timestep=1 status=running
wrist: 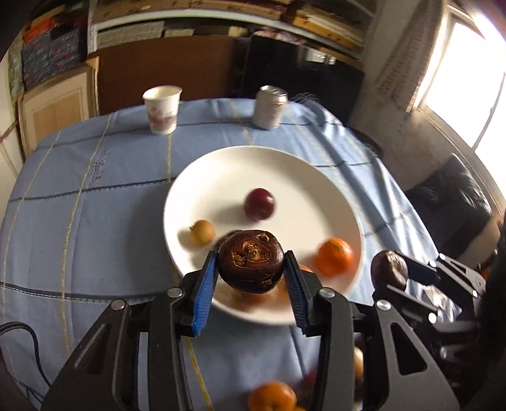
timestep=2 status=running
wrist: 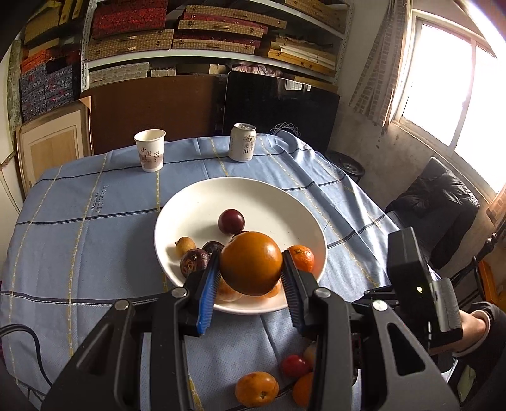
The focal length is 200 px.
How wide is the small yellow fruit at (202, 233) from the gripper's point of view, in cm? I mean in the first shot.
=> 2.7 centimetres
